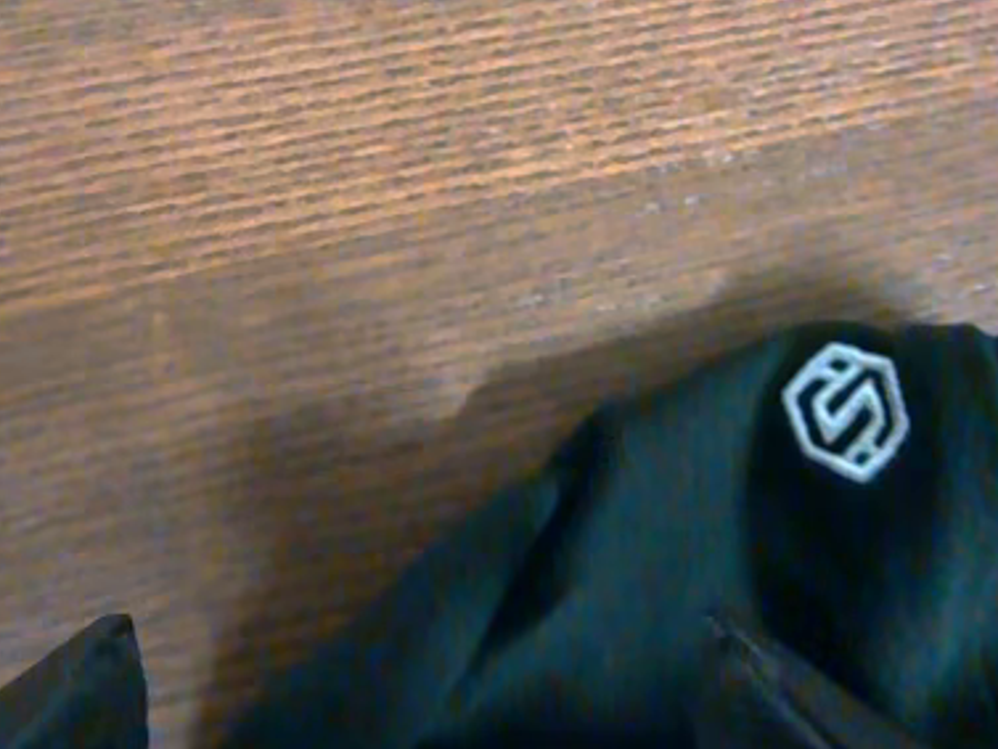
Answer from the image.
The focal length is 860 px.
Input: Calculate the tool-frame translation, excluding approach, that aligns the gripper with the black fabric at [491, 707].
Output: right by 0.4 inches, down by 1.0 inches
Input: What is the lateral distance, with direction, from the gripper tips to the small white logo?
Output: right by 2.4 inches
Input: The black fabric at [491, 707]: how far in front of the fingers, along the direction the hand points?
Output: 0.6 inches
